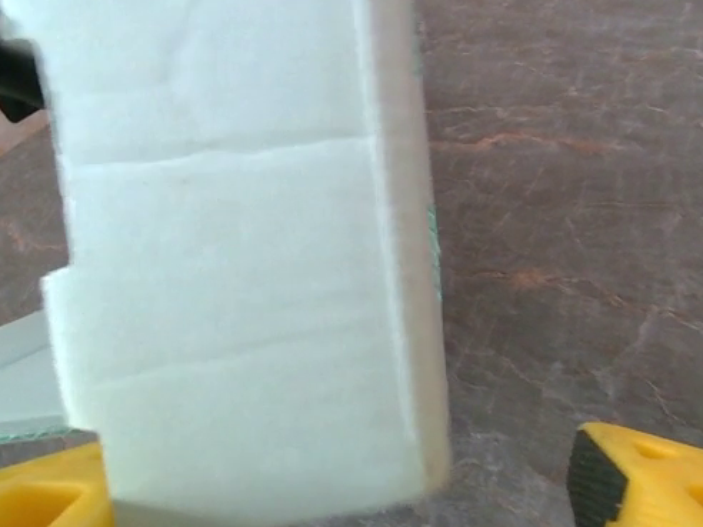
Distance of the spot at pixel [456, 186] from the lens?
344 mm
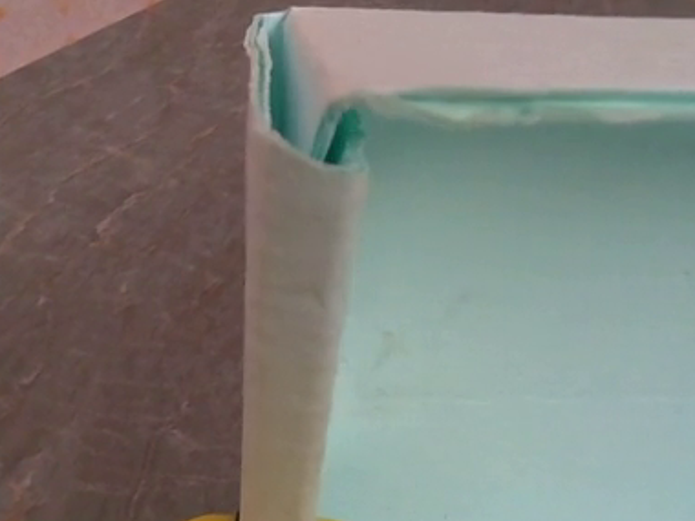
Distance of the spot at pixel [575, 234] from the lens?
120 mm
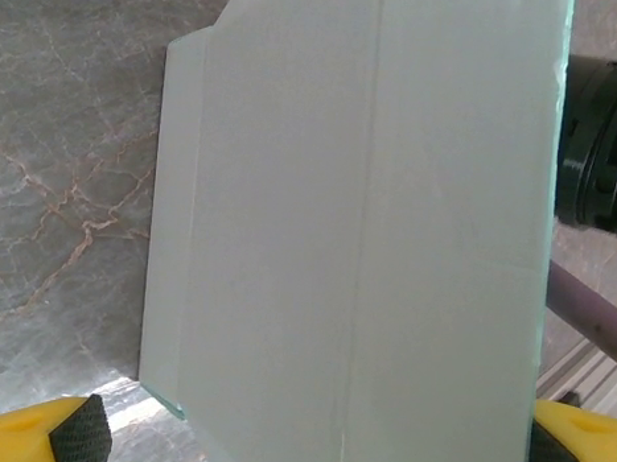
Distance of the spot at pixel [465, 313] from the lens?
86 mm
